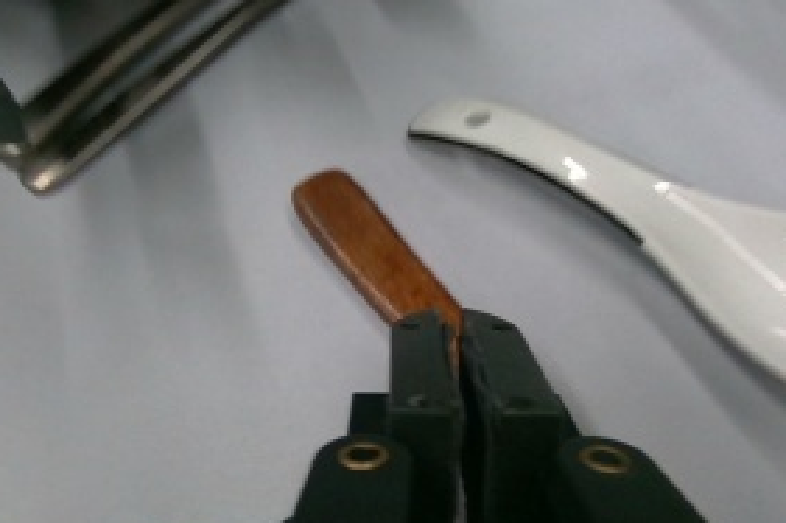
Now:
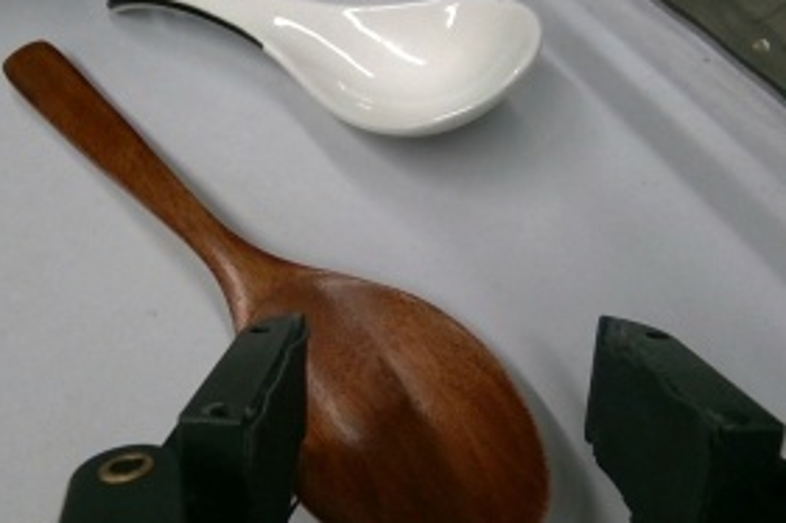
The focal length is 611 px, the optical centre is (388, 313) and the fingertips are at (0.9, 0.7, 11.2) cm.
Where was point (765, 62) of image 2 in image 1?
out of view
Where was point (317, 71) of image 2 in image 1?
[734, 299]
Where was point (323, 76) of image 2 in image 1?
[744, 310]
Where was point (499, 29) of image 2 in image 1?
out of view
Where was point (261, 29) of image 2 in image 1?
[643, 219]
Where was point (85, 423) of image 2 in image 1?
out of view
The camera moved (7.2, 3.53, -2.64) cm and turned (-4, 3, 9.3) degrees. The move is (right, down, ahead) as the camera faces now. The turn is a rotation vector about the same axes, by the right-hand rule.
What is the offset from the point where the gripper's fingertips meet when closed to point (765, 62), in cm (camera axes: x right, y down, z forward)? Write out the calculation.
Match in image 1: out of view, so can't triangulate
Depth ≈ 13.1 cm
Right of the camera = (x - centre x) * depth / focal length = (765 - 388) * 13.1 / 611 = 8.1 cm
Down from the camera = (y - centre y) * depth / focal length = (62 - 313) * 13.1 / 611 = -5.4 cm
From the fingertips = (right, down, depth) - fingertips = (8.1, -5.4, 13.1) - (0.9, 0.7, 11.2) = (7.2, -6.1, 1.9) cm
Would the fingertips close on that exact spot? no
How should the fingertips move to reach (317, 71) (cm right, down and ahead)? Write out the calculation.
Match in image 1: (734, 299)
Lens distortion: small
Without the rotation = (734, 299) rotated by (4, -3, -9.3) degrees = (685, 205)
Shift in x = 685 - 317 = 368 px
Pixels from centre = 685 - 388 = 297 px
Depth = (focal length * move right - pixels from centre * move ahead) / shift = (611 * 7.2 - 297 * (-2.64)) / 368 = (4399.2 - (-784.08)) / 368 = 5183.28 / 368 = 14.1 cm
Right of the camera = (x - centre x) * depth / focal length = (317 - 388) * 14.1 / 611 = -1.6 cm
Down from the camera = (y - centre y) * depth / focal length = (71 - 313) * 14.1 / 611 = -5.6 cm
From the fingertips = (right, down, depth) - fingertips = (-1.6, -5.6, 14.1) - (0.9, 0.7, 11.2) = (-2.5, -6.3, 2.9) cm
Would the fingertips close on that exact spot? no
